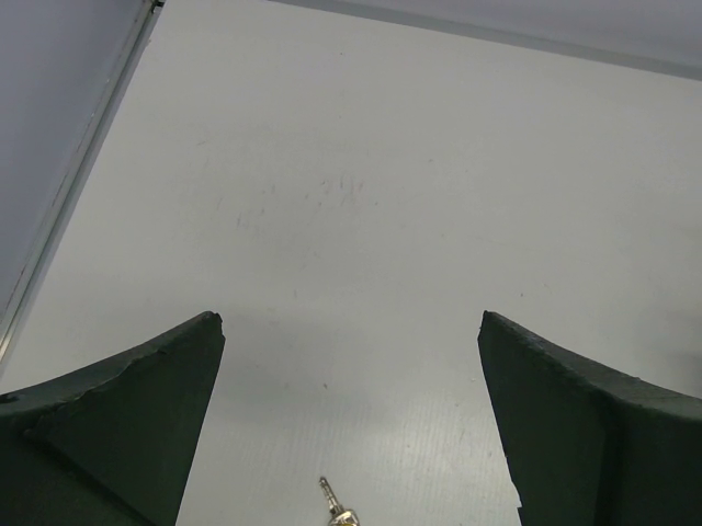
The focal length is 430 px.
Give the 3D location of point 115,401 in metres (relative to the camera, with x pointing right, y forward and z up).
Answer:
(-0.046, 0.083, -0.026)

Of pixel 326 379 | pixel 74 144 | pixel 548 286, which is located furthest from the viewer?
pixel 74 144

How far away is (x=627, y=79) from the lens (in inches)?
19.83

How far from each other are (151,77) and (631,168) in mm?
547

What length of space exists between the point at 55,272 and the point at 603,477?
0.479m

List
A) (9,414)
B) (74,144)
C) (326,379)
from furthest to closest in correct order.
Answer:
(74,144)
(326,379)
(9,414)

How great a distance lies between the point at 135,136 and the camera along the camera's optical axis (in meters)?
0.464

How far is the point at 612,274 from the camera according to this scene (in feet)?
1.410

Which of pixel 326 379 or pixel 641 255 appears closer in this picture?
pixel 326 379

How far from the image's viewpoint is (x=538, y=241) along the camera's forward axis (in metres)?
0.438

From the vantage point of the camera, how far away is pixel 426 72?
1.636ft

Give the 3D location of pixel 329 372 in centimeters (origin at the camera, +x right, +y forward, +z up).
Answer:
(-2.0, 39.5, -9.6)

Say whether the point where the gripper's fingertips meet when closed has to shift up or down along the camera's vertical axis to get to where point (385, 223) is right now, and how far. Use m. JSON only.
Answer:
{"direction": "up", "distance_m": 0.063}

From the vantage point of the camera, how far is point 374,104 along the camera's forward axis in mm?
483

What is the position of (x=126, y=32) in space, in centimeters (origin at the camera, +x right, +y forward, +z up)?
(-28.2, 53.3, 29.5)

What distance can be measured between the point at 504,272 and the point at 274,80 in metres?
0.331

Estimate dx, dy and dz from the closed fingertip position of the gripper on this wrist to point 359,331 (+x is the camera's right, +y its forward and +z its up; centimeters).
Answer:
(0.7, 25.8, -4.3)

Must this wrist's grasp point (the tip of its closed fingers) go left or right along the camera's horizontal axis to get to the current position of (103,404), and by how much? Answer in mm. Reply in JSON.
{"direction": "left", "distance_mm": 46}

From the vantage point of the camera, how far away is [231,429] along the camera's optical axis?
378mm

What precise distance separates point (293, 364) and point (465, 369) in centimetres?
15.9

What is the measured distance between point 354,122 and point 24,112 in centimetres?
33.4

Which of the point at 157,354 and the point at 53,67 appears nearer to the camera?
the point at 157,354

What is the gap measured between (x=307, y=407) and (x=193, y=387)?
280mm

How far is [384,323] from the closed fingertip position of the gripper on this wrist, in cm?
26.5

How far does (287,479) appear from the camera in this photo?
368 millimetres

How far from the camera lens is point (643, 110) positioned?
1.609 feet
